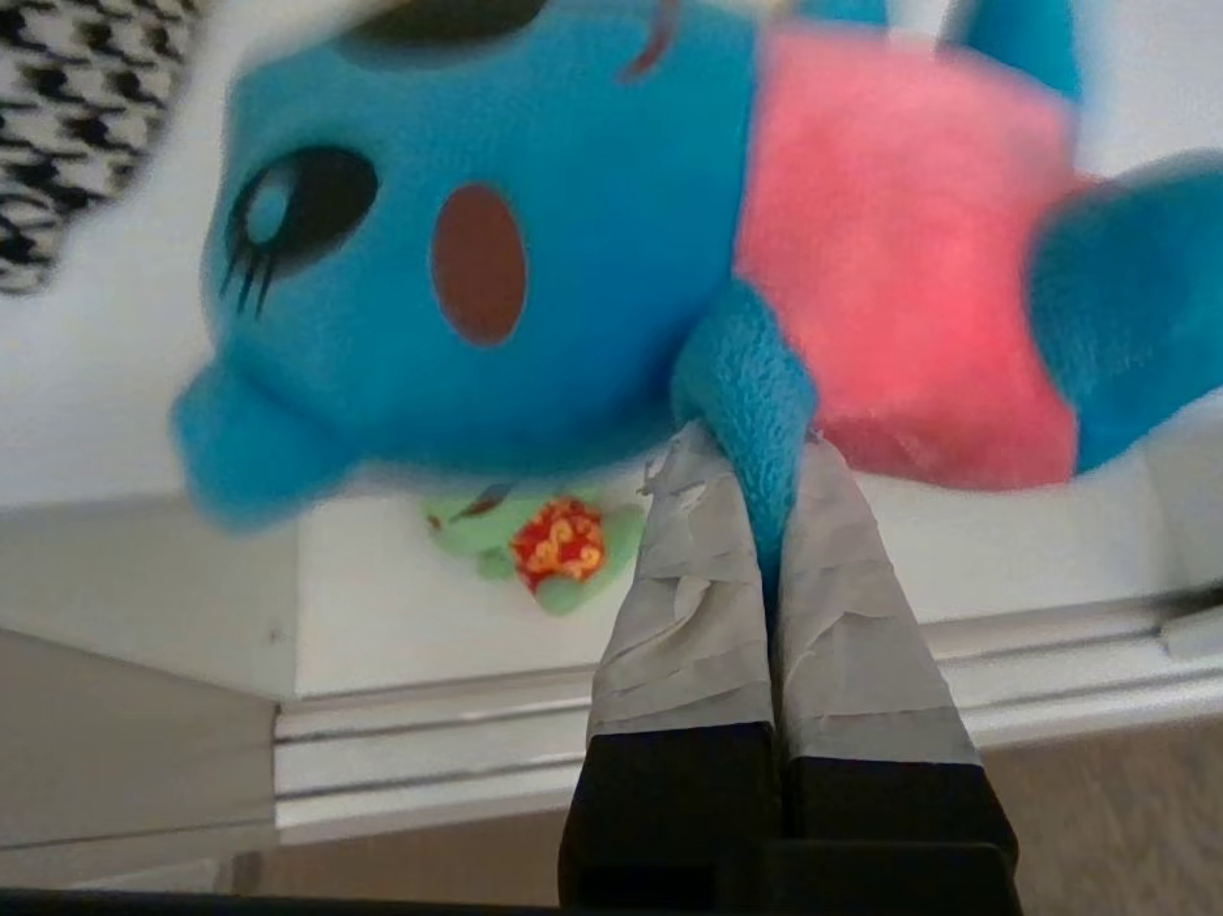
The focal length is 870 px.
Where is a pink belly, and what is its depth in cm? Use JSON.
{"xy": [913, 141], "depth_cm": 11.8}
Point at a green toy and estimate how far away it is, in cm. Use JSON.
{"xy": [542, 536], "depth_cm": 67.7}
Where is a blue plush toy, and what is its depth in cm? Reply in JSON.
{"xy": [606, 219], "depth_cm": 11.5}
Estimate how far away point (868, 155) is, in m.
0.12
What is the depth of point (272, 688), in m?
0.65
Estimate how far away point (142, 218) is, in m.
0.28
